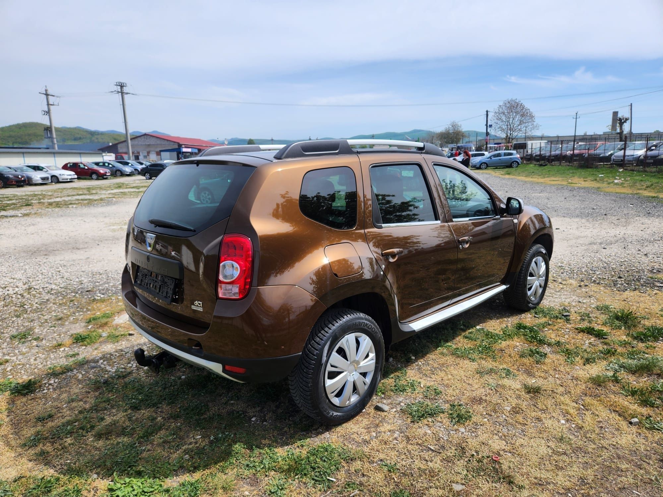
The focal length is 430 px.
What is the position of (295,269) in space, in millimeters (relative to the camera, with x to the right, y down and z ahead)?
(-218, 130, 2631)

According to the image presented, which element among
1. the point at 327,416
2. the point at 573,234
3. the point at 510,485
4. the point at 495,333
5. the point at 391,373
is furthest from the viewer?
the point at 573,234

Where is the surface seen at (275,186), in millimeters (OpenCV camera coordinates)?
(-352, -389, 2717)

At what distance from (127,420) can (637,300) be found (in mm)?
5587

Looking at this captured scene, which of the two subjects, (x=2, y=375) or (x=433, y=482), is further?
(x=2, y=375)

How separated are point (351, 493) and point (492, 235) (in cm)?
277

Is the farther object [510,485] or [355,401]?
[355,401]

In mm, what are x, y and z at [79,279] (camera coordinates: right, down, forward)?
(-3915, 476, 6734)

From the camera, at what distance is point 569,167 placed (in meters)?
29.9

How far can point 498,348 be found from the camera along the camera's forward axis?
4.12 metres

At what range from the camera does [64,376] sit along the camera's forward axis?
378 cm

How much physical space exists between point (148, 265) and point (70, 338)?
2275mm

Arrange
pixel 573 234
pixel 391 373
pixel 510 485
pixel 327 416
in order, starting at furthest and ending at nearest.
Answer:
pixel 573 234 → pixel 391 373 → pixel 327 416 → pixel 510 485

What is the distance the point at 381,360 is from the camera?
10.6 ft

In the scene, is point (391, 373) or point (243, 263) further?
point (391, 373)

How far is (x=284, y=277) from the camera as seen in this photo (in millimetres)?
2590

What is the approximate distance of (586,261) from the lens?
700 centimetres

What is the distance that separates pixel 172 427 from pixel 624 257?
7255mm

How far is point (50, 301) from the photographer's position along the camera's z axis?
573cm

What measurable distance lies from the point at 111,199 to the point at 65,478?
66.0 ft

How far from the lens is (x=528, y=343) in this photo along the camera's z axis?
13.9 ft

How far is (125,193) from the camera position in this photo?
23641 mm

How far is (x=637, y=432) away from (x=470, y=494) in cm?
135
